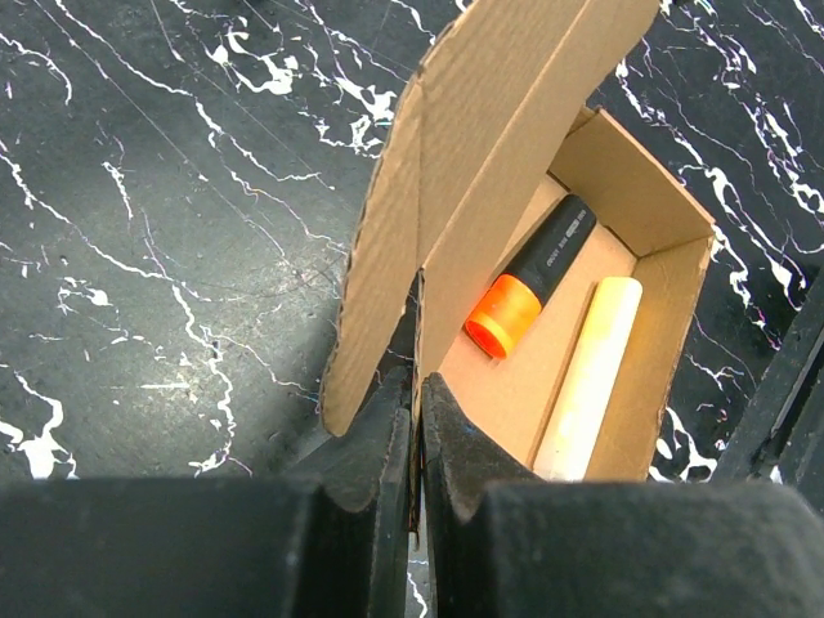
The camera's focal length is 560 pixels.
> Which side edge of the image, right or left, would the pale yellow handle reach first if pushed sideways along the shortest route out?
right
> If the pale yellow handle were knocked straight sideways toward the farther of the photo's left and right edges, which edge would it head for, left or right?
left
